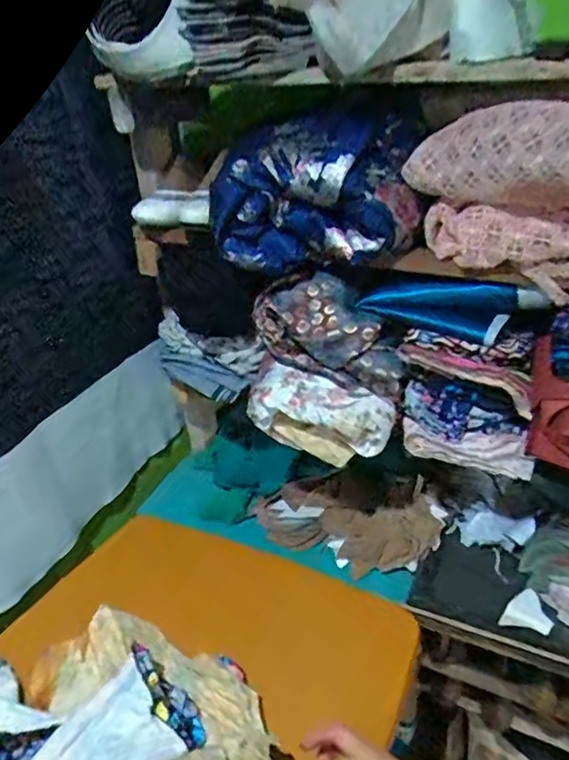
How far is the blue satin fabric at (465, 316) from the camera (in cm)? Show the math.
Endpoints: (369, 290), (547, 309)
True size ≈ 22.9 cm
Size in pixels = √((547 − 369)² + (309 − 290)²) = 179 px
Focal length ≈ 570 px
Depth = focal length × true size / size in pixels = 570 × 22.9 / 179 = 72.9 cm
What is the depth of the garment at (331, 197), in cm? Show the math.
Endpoints: (209, 200), (422, 200)
True size ≈ 27.0 cm
Size in pixels = 422 − 209 = 213 px
Depth = focal length × true size / size in pixels = 570 × 27.0 / 213 = 72.3 cm
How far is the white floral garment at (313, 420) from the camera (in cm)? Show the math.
Endpoints: (251, 386), (386, 443)
True size ≈ 21.0 cm
Size in pixels = √((386 − 251)² + (443 − 386)²) = 147 px
Depth = focal length × true size / size in pixels = 570 × 21.0 / 147 = 81.4 cm
